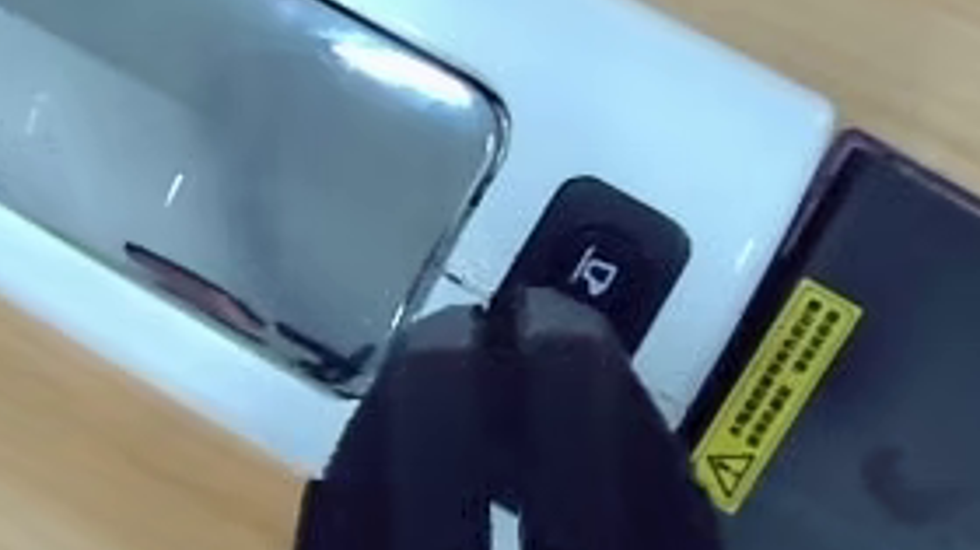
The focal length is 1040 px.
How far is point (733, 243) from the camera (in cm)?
14.6
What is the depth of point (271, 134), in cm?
14.9
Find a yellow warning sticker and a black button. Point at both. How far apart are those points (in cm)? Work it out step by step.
Yellow warning sticker: at (817, 324), depth ≈ 19.0 cm
Black button: at (614, 253), depth ≈ 14.3 cm
Gap in the image plane ≈ 4.3 cm
Depth gap = 19.0 - 14.3 = 4.7 cm
Total distance = √(gap in the image plane² + depth gap²) = √(4.3² + 4.7²) = 6.4 cm
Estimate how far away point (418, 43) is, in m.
0.151
